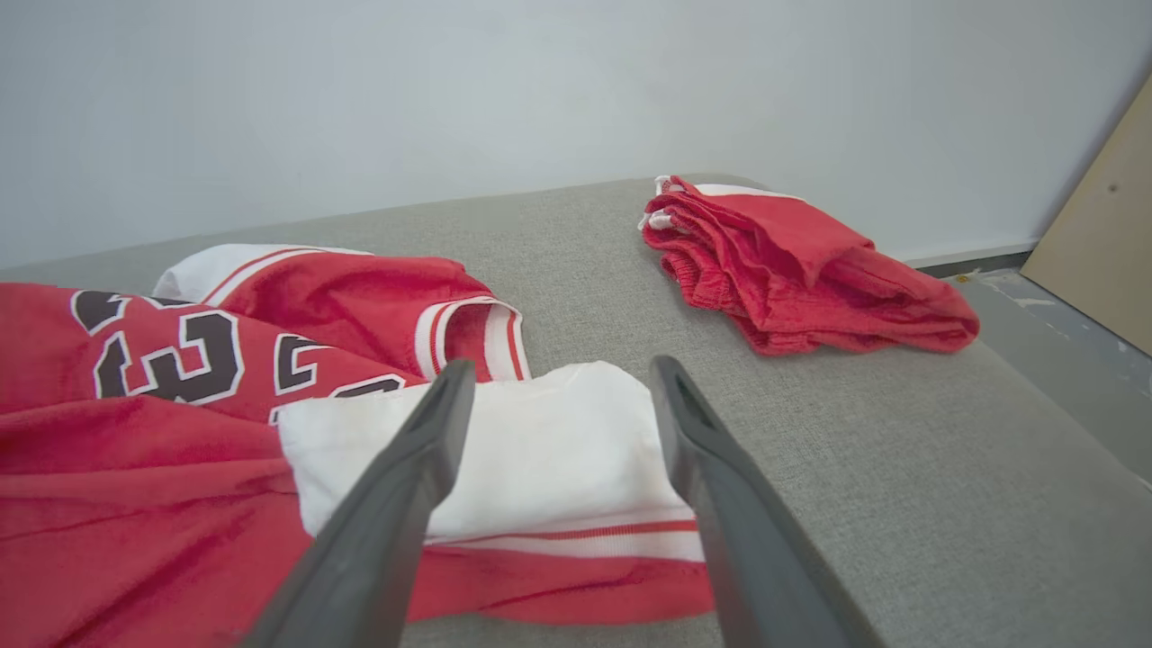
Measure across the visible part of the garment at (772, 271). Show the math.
Physical size ≈ 17.8 cm
Edges: (650, 200), (895, 343)
Size in pixels = √((895 − 650)² + (343 − 200)²) = 284 px
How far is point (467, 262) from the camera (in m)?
0.316
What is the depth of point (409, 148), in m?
0.531
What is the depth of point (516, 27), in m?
0.479
